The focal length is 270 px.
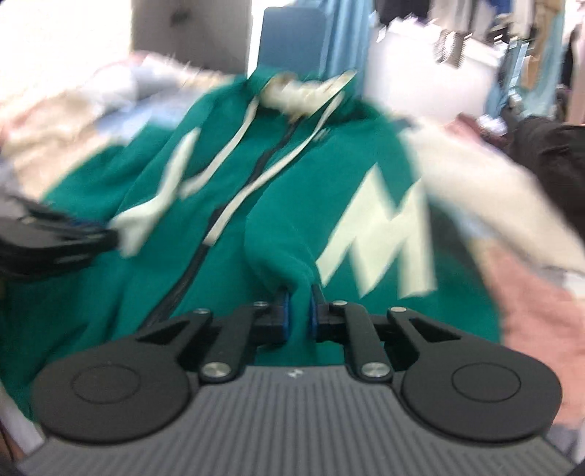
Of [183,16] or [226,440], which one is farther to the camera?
[183,16]

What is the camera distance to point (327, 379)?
2.11 inches

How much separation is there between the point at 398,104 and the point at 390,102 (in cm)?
6.6

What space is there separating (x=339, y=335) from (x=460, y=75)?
2291 millimetres

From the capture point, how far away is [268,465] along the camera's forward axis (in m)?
0.03

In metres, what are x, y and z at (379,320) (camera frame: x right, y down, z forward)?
(0.028, 0.030, 0.088)

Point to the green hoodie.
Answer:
(256, 183)

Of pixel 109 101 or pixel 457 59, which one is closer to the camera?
pixel 109 101

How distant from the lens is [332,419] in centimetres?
4.2

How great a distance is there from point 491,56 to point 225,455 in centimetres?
241.7

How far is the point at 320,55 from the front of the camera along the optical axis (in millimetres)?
1141

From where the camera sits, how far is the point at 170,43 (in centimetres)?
115.0

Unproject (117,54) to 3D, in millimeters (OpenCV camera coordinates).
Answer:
(-859, -848, 871)

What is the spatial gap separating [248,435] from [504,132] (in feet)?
6.87

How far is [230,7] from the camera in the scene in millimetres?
1051

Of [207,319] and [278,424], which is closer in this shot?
[278,424]

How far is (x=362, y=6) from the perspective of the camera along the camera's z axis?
1.41 m

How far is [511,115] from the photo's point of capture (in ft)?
4.50
